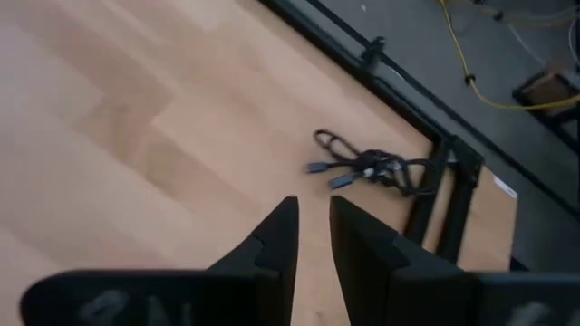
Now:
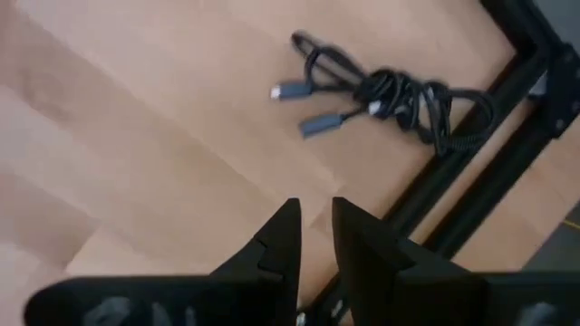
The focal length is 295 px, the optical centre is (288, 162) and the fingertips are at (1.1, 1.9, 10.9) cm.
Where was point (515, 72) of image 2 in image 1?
[437, 152]
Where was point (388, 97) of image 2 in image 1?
[375, 165]
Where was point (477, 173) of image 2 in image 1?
[441, 217]
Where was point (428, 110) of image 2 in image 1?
[399, 171]
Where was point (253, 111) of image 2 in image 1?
[291, 183]
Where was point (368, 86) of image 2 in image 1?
[362, 159]
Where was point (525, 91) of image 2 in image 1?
[445, 162]
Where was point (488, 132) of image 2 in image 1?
[438, 183]
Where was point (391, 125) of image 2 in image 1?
[380, 185]
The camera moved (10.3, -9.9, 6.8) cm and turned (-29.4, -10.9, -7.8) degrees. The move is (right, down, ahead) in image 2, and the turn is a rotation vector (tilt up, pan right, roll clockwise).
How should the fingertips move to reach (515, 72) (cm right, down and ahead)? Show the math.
Same point in image 1: (437, 152)
Lens distortion: small
Without the rotation = (437, 152) rotated by (29.4, 10.9, 7.8) degrees = (562, 2)
Shift in y = 2 - 72 = -70 px
Pixels from centre = 2 - 162 = -160 px
Depth = (focal length · move down - pixels from centre · move ahead) / shift = (295 · (-9.9) - (-160) · 6.8) / (-70) = (-2920.5 - (-1088)) / (-70) = -1832.5 / (-70) = 26.2 cm
Right of the camera ≈ 20.4 cm
Down from the camera ≈ -8.1 cm
Offset = (right, down, depth) - fingertips = (20.4, -8.1, 26.2) - (1.1, 1.9, 10.9) = (19.3, -10.0, 15.3) cm
Between the fingers? no
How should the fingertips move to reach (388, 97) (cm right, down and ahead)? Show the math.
Same point in image 1: (375, 165)
Lens distortion: small
Without the rotation = (375, 165) rotated by (29.4, 10.9, 7.8) degrees = (469, 13)
Shift in y = 13 - 97 = -84 px
Pixels from centre = 13 - 162 = -149 px
Depth = (focal length · move down - pixels from centre · move ahead) / shift = (295 · (-9.9) - (-149) · 6.8) / (-84) = (-2920.5 - (-1013.2)) / (-84) = -1907.3 / (-84) = 22.7 cm
Right of the camera = (x - centre x) · depth / focal length = (388 - 288) · 22.7 / 295 = 7.7 cm
Down from the camera = (y - centre y) · depth / focal length = (97 - 162) · 22.7 / 295 = -5.0 cm
Offset = (right, down, depth) - fingertips = (7.7, -5.0, 22.7) - (1.1, 1.9, 10.9) = (6.6, -6.9, 11.8) cm
Between the fingers? no
